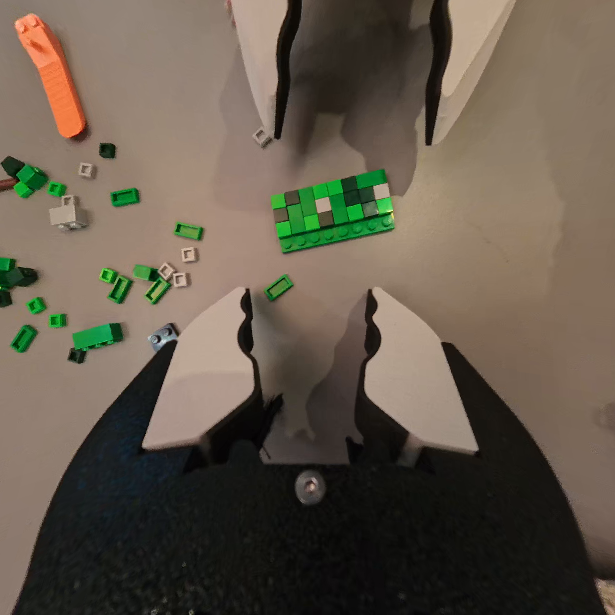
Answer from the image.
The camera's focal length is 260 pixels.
From the look of it, the spot at pixel <444, 532> is 44 mm from the camera.
Between the spot at pixel <556, 337> and the spot at pixel <15, 59>, the object deeper in the scene is the spot at pixel <15, 59>.
In this image, the depth of the spot at pixel <578, 14> is roughly 138 mm.
The image puts the spot at pixel <522, 118> at a depth of 140 mm.
The depth at the spot at pixel <591, 483> is 134 mm.
From the lens, the spot at pixel <5, 162> is about 156 mm away.
The spot at pixel <591, 483> and the spot at pixel <5, 162> are 377 mm apart.
